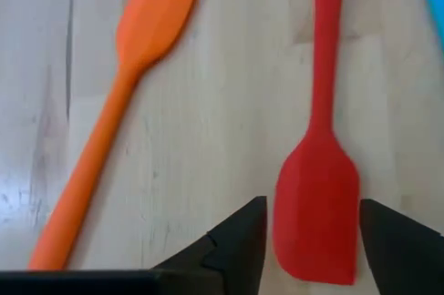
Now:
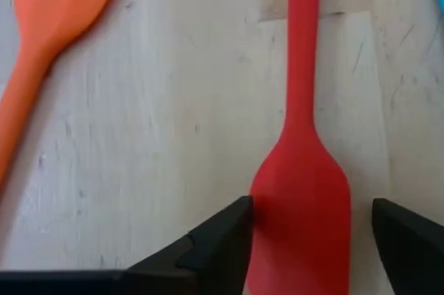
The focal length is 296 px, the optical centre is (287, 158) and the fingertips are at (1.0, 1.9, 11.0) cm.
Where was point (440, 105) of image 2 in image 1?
[439, 109]
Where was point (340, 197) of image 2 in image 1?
[351, 182]
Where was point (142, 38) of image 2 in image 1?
[204, 58]
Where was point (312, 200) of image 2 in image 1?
[327, 189]
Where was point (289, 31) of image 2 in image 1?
[314, 50]
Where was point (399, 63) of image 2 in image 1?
[404, 76]
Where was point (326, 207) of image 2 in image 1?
[338, 194]
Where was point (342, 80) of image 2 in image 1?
[357, 90]
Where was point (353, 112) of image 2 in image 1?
[365, 116]
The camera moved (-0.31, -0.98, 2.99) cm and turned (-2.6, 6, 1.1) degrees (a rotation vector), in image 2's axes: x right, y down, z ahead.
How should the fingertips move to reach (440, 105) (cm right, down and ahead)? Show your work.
Match in image 1: (439, 109)
Lens distortion: small
Without the rotation = (439, 109) rotated by (2.6, -6, -1.1) degrees = (402, 95)
Shift in x = 402 - 440 = -38 px
Pixels from centre = 402 - 287 = 115 px
Depth = (focal length · move right - pixels from centre · move ahead) / shift = (296 · (-0.31) - 115 · 2.99) / (-38) = (-91.76 - 343.85) / (-38) = -435.61 / (-38) = 11.5 cm
Right of the camera = (x - centre x) · depth / focal length = (440 - 287) · 11.5 / 296 = 5.9 cm
Down from the camera = (y - centre y) · depth / focal length = (105 - 158) · 11.5 / 296 = -2.1 cm
Offset = (right, down, depth) - fingertips = (5.9, -2.1, 11.5) - (1.0, 1.9, 11.0) = (4.9, -4.0, 0.5) cm
Would the fingertips close on that exact spot? no
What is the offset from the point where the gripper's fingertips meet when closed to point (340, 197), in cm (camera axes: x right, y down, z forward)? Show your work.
Match in image 1: (351, 182)
Lens distortion: small
Without the rotation = (351, 182) rotated by (2.6, -6, -1.1) degrees = (319, 167)
Shift in y = 167 - 197 = -30 px
Pixels from centre = 167 - 158 = 9 px
Depth = (focal length · move down - pixels from centre · move ahead) / shift = (296 · (-0.98) - 9 · 2.99) / (-30) = (-290.08 - 26.91) / (-30) = -316.99 / (-30) = 10.6 cm
Right of the camera = (x - centre x) · depth / focal length = (340 - 287) · 10.6 / 296 = 1.9 cm
Down from the camera = (y - centre y) · depth / focal length = (197 - 158) · 10.6 / 296 = 1.4 cm
Offset = (right, down, depth) - fingertips = (1.9, 1.4, 10.6) - (1.0, 1.9, 11.0) = (0.9, -0.5, -0.4) cm
Would the fingertips close on that exact spot? yes
